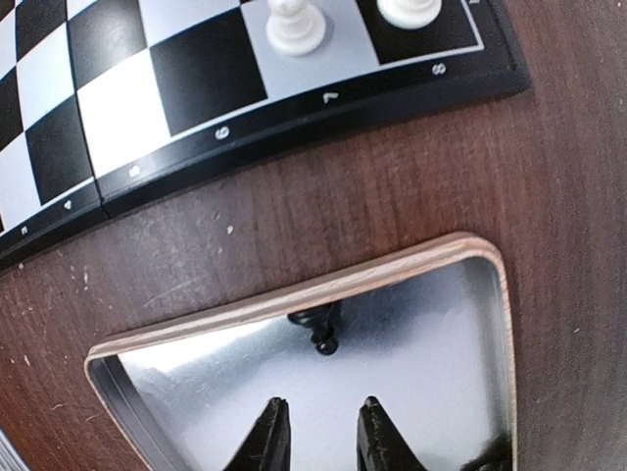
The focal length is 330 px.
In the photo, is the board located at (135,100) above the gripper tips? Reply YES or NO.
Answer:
YES.
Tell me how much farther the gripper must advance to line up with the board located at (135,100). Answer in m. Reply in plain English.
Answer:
Approximately 0.033 m.
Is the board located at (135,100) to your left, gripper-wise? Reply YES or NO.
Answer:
YES
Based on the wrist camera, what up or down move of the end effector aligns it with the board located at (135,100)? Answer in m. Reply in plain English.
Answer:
Should be 0.090 m up.
